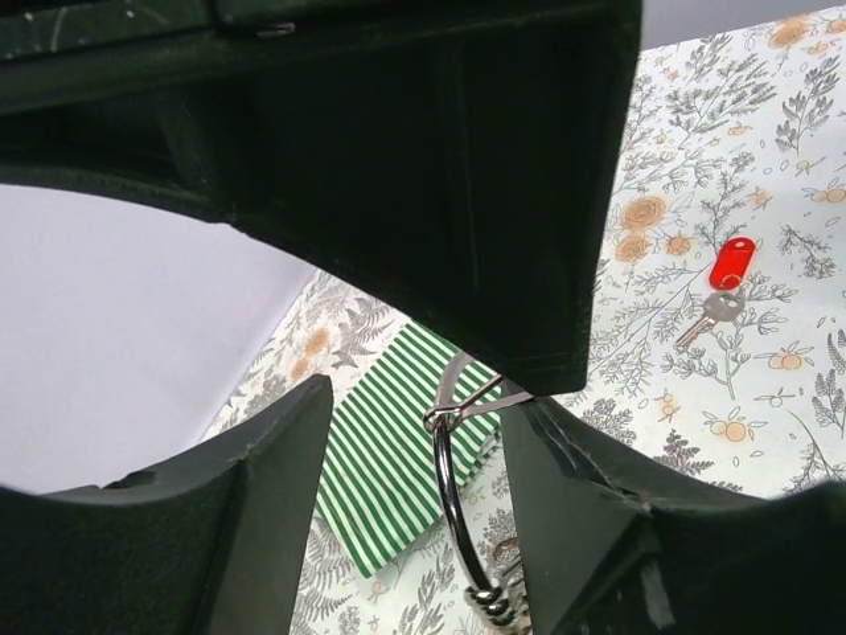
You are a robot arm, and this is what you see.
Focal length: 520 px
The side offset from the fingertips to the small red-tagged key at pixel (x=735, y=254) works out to 9 inches right.
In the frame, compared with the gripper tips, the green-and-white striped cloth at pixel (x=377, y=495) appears lower.
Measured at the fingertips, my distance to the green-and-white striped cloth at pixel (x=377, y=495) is 12 inches.
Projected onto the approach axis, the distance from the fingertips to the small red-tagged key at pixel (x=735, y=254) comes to 8 inches.
